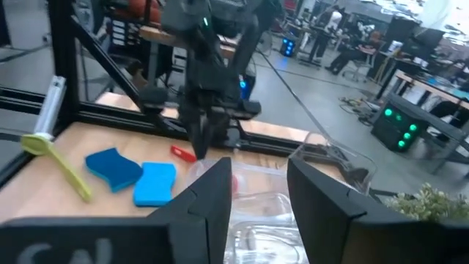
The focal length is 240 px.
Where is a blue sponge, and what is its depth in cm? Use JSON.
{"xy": [152, 191], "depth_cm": 42.8}
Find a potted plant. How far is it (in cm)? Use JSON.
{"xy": [429, 205], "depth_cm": 30.4}
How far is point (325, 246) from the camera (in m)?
0.07
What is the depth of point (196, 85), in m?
0.35
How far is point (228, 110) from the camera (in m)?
0.38
